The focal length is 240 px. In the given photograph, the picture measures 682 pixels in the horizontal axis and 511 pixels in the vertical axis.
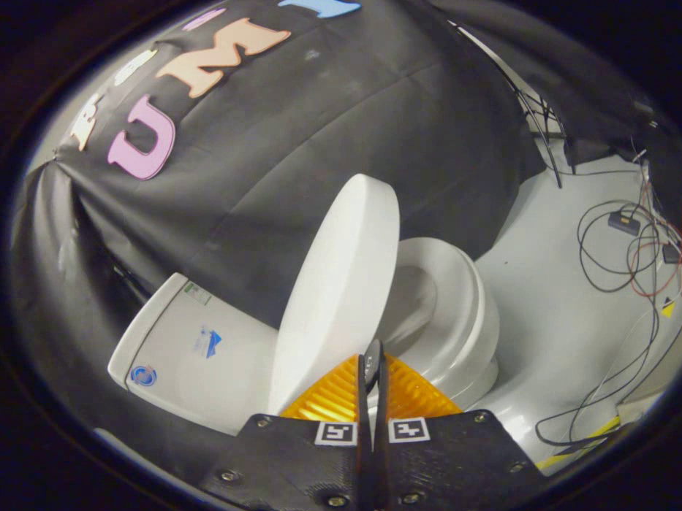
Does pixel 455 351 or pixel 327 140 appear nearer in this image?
pixel 455 351

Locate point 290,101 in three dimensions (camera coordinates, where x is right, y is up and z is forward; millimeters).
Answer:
(-148, 470, 500)

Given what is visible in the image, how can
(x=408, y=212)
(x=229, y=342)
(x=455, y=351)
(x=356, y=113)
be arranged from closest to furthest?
(x=455, y=351), (x=229, y=342), (x=356, y=113), (x=408, y=212)

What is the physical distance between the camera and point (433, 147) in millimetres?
561

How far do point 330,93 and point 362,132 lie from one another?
162mm

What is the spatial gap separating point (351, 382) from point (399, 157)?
0.624m

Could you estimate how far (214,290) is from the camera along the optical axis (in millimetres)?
801

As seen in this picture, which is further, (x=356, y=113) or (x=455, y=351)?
(x=356, y=113)

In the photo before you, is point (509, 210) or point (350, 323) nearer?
point (350, 323)

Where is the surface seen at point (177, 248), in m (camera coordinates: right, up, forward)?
(-0.584, 0.036, 0.708)

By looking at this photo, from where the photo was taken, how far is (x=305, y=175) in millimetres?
609

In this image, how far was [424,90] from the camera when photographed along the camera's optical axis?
47.1cm

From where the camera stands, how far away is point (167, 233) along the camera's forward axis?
0.678 meters

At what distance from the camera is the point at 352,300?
135 millimetres

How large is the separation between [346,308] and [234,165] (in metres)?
0.639

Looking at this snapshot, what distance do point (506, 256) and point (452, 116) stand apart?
0.512 m

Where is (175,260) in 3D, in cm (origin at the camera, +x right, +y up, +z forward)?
(-60.9, -1.1, 72.9)

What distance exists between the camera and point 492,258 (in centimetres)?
66.1

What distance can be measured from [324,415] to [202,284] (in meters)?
0.874

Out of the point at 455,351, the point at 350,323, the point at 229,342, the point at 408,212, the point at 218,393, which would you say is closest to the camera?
the point at 350,323

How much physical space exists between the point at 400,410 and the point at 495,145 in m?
0.812

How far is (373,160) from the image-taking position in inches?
23.07

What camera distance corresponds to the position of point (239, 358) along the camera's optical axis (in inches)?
16.55
